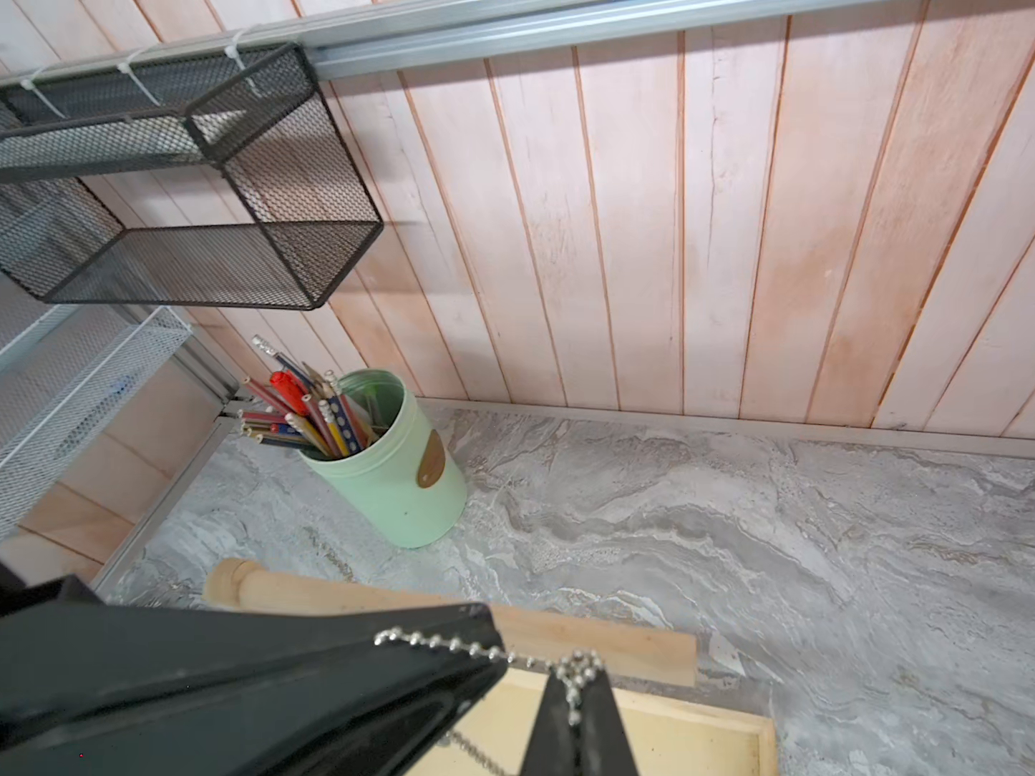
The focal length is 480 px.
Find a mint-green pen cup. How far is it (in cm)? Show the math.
Position in the image: (395, 475)
Edge pixels: (348, 502), (427, 418)
Span in the image = √((427 − 348)² + (502 − 418)²) = 115 px
Real span ≈ 10.4 cm
Distance from the camera = focal length × real span ÷ span in the image = 480 × 10.4 ÷ 115 = 43.4 cm
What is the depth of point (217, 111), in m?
0.28
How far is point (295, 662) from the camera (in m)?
0.08
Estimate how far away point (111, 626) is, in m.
0.08
